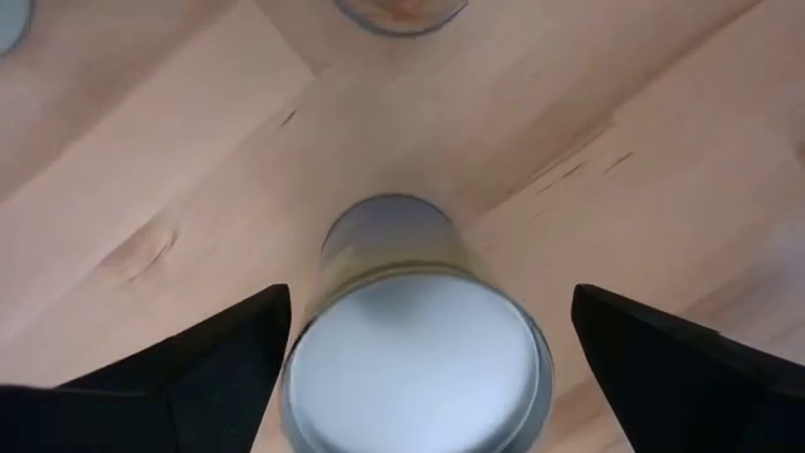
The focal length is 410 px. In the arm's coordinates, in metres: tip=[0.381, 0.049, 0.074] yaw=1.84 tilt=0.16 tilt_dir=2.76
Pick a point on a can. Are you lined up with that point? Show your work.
Can: pixel (418, 373)
Going straight down, the gripper lands at: (436, 299)
Gap right in the picture ≈ -0.007 m
Gap up in the picture ≈ -0.015 m
Picture right, in the arm's axes = (cos(yaw), sin(yaw)) = (cos(1.84), sin(1.84)) = (-0.266, 0.964)
Picture up, in the arm's axes = (-sin(yaw), cos(yaw)) = (-0.964, -0.266)
Move = gap right × picture right + gap up × picture up = -0.007 × (-0.266, 0.964) + (-0.015) × (-0.964, -0.266) = (0.016, -0.003) m
Target = tip + move = (0.381, 0.049) + (0.016, -0.003) = (0.397, 0.046) m
Length of the move = √(0.016² + (-0.003)²) = 0.016 m
Lined up (within 0.02 m)? 0.016 < 0.02, so yes
